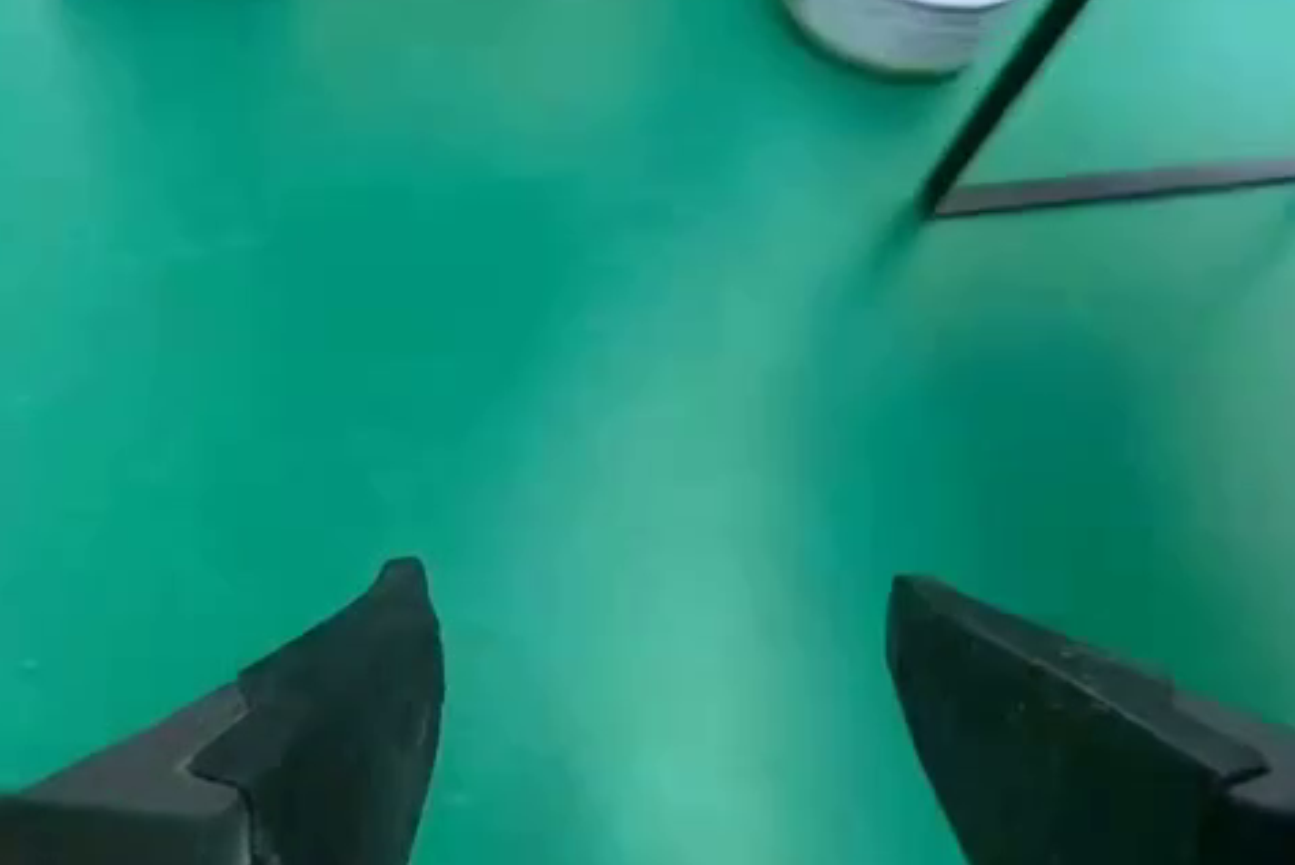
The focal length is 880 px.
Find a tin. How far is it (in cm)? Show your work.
Location: (898, 1)
Endpoints: (791, 17), (1007, 17)
Size in pixels = 1007 - 791 = 216 px
Real size ~ 7.3 cm
Depth = focal length * real size / size in pixels = 880 * 7.3 / 216 = 29.7 cm
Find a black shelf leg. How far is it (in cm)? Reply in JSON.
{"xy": [1023, 83], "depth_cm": 23.8}
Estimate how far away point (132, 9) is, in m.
0.274
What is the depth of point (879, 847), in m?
0.206
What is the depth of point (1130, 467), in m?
0.260
